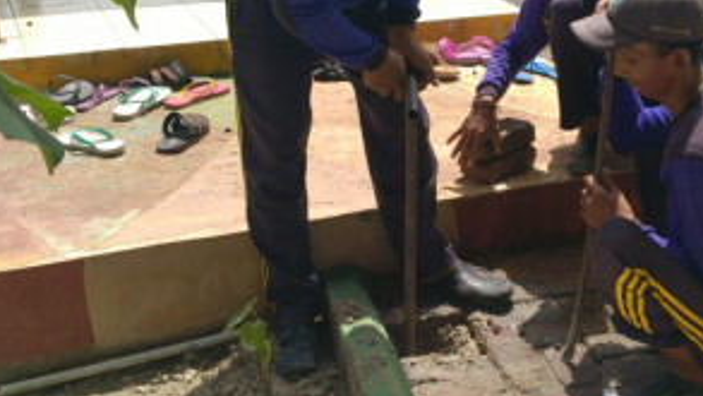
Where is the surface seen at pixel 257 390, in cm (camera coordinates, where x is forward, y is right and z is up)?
(356, -29, -60)

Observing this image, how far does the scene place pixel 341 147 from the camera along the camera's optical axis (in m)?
4.59

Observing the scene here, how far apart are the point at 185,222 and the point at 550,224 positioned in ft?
4.43

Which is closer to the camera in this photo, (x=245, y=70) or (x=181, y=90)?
(x=245, y=70)

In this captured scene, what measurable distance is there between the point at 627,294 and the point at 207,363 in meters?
1.49

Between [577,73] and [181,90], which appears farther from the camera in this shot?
[181,90]

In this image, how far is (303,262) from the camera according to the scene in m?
3.68

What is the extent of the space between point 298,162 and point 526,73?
2.16 metres

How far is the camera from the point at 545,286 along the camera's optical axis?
3.89 metres

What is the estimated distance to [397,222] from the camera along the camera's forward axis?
3.79 m

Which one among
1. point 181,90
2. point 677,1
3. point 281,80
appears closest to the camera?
point 677,1

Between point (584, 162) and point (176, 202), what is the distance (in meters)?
1.55

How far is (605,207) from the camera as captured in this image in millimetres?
3154

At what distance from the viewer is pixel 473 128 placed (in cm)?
387

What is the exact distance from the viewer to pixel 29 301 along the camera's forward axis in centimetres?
361

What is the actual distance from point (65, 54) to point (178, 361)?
2191mm

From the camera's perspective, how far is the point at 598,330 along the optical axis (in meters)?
3.56

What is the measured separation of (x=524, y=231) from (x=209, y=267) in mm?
1187

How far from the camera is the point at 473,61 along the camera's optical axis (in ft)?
18.5

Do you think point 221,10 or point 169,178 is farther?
point 221,10

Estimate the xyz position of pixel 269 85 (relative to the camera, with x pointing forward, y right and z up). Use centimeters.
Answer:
(341, -25, 35)

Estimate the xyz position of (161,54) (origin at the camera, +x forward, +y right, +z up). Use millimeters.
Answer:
(5513, -927, 713)

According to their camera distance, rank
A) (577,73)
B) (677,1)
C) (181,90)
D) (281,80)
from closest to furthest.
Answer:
(677,1) < (281,80) < (577,73) < (181,90)
